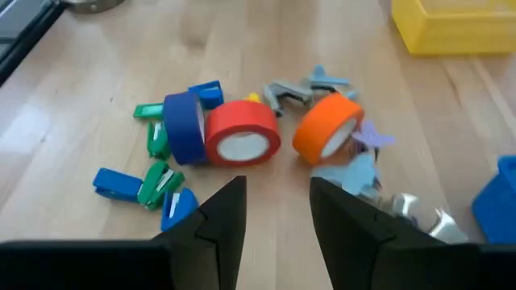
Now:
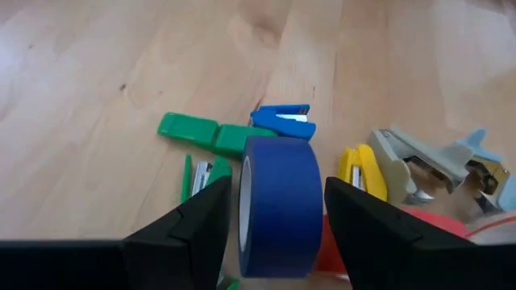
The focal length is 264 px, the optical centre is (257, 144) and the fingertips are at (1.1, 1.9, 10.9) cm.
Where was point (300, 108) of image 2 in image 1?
[214, 83]
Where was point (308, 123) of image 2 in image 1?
[217, 89]
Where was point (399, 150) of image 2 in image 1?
[276, 91]
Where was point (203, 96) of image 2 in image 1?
[159, 92]
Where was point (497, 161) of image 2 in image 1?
[342, 83]
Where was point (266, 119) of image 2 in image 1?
[192, 93]
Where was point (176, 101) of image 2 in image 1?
[143, 98]
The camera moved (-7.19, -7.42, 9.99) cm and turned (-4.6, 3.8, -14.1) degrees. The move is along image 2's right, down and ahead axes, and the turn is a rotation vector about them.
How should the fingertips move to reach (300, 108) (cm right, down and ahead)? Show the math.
In image 1: (214, 83)
Lens distortion: small
With the camera's turn undone = (214, 83) rotated by (4.6, -3.8, 14.1) degrees = (214, 48)
Parallax in x = 214 - 300 = -86 px
Pixels from centre = 214 - 257 = -43 px
Depth = (focal length · move right - pixels from centre · move ahead) / parallax = (264 · (-7.19) - (-43) · 9.99) / (-86) = (-1898.16 - (-429.57)) / (-86) = -1468.59 / (-86) = 17.1 cm
Right of the camera = (x - centre x) · depth / focal length = (300 - 257) · 17.1 / 264 = 2.8 cm
Down from the camera = (y - centre y) · depth / focal length = (108 - 144) · 17.1 / 264 = -2.3 cm
Offset = (right, down, depth) - fingertips = (2.8, -2.3, 17.1) - (1.1, 1.9, 10.9) = (1.7, -4.2, 6.2) cm
Would closing now pinch that exact spot? no
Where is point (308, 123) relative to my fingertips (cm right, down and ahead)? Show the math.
In image 1: (217, 89)
Lens distortion: small
With the camera's turn undone = (217, 89) rotated by (4.6, -3.8, 14.1) degrees = (216, 55)
Parallax in x = 216 - 308 = -92 px
Pixels from centre = 216 - 257 = -41 px
Depth = (focal length · move right - pixels from centre · move ahead) / parallax = (264 · (-7.19) - (-41) · 9.99) / (-92) = (-1898.16 - (-409.59)) / (-92) = -1488.57 / (-92) = 16.2 cm
Right of the camera = (x - centre x) · depth / focal length = (308 - 257) · 16.2 / 264 = 3.1 cm
Down from the camera = (y - centre y) · depth / focal length = (123 - 144) · 16.2 / 264 = -1.3 cm
Offset = (right, down, depth) - fingertips = (3.1, -1.3, 16.2) - (1.1, 1.9, 10.9) = (2.0, -3.2, 5.3) cm
Would closing now pinch that exact spot? no
